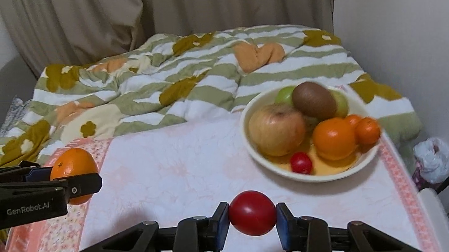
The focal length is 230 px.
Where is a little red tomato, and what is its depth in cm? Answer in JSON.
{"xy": [301, 163], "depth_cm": 27.2}
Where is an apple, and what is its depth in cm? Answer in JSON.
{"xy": [277, 133], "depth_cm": 26.7}
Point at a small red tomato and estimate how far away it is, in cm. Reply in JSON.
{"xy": [252, 212], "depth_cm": 12.3}
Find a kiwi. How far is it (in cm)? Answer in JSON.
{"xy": [314, 100], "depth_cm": 27.9}
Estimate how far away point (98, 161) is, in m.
0.351
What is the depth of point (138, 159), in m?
0.343
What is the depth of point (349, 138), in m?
0.268
